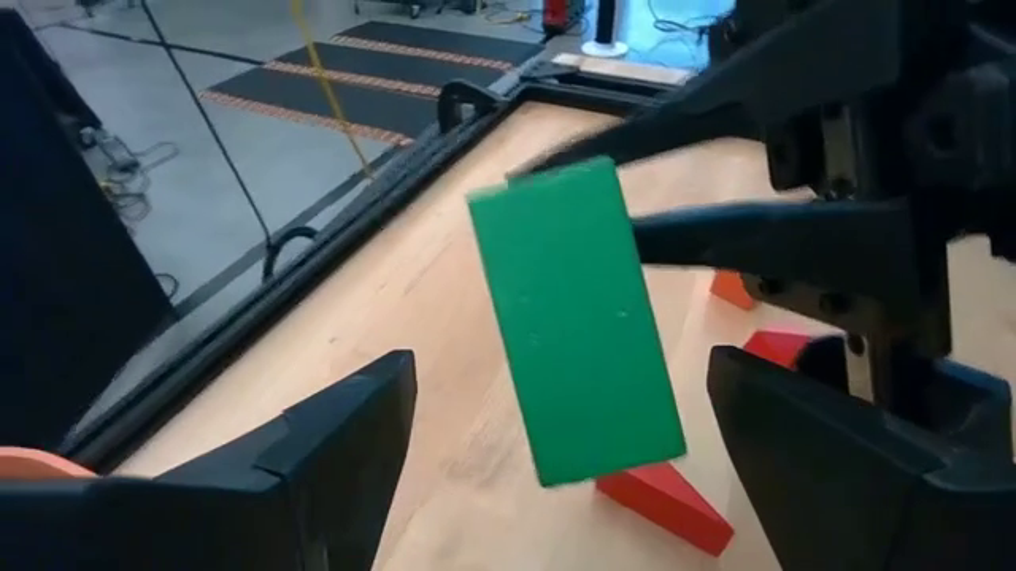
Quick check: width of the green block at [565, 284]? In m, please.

0.030 meters.

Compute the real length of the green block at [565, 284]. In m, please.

0.061 meters.

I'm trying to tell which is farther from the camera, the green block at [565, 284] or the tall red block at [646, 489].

The tall red block.

